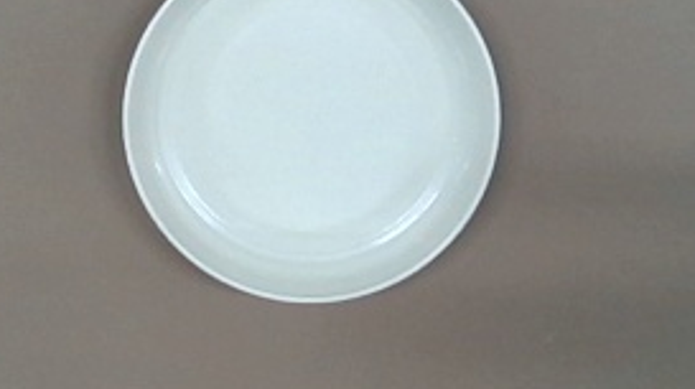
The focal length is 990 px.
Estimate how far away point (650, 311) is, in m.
0.568
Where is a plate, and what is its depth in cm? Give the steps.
Pixel: (309, 118)
Edge pixels: (123, 118), (497, 118)
Size in pixels = 497 - 123 = 374 px
Physical size ~ 19.8 cm
Distance from the camera = focal length * physical size / size in pixels = 990 * 19.8 / 374 = 52.4 cm
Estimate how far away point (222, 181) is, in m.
0.546
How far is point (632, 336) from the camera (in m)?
0.571
